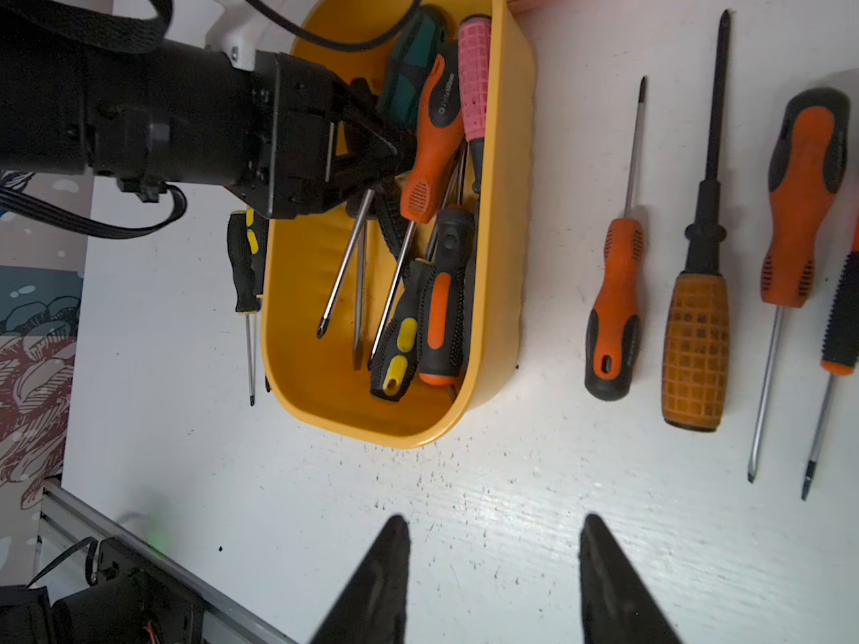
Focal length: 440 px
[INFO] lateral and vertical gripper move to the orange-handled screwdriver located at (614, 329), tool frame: 5.9 cm right, then 2.2 cm down
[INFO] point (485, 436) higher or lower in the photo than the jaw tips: higher
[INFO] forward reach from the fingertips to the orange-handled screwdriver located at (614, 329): 11.5 cm
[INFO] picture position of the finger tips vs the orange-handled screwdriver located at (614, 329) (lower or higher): lower
